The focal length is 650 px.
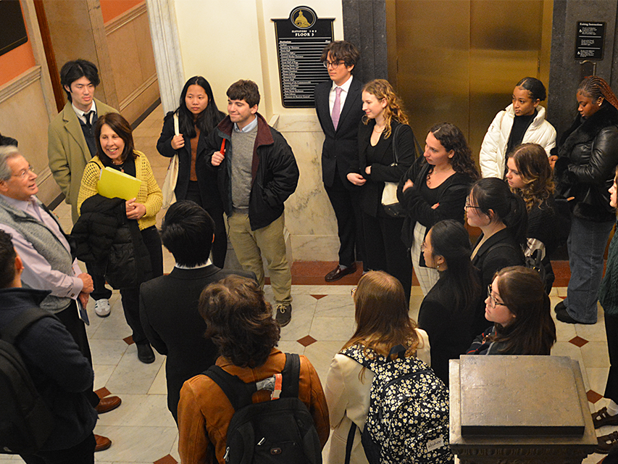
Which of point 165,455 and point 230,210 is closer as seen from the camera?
point 165,455

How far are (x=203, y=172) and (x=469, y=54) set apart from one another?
2644 mm

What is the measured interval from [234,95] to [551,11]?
281 cm

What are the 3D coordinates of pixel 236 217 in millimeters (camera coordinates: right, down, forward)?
(-588, -121, 5242)

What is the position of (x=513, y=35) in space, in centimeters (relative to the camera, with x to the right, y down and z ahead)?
(181, -174, 570)

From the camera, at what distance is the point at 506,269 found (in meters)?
3.00

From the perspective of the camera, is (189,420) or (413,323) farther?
(413,323)

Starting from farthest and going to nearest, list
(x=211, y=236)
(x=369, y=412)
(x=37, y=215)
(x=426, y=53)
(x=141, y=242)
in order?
(x=426, y=53) > (x=141, y=242) > (x=37, y=215) > (x=211, y=236) > (x=369, y=412)

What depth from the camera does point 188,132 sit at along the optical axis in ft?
17.5

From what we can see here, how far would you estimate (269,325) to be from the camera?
252 centimetres

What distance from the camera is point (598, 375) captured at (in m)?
4.56

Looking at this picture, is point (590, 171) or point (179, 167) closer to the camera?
point (590, 171)

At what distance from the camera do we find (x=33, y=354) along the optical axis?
9.43 ft

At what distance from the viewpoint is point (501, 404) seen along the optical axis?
2.02 m

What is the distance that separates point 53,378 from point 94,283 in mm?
2756

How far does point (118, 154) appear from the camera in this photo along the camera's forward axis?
457 centimetres

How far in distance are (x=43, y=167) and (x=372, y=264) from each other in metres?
4.53

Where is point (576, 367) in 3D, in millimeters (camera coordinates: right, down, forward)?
(903, 459, 2180)

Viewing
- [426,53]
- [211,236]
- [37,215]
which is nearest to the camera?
[211,236]

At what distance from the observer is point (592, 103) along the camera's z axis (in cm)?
447

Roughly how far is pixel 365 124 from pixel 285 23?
4.10 feet

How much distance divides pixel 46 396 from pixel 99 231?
161 centimetres

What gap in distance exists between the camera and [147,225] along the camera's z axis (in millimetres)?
4761
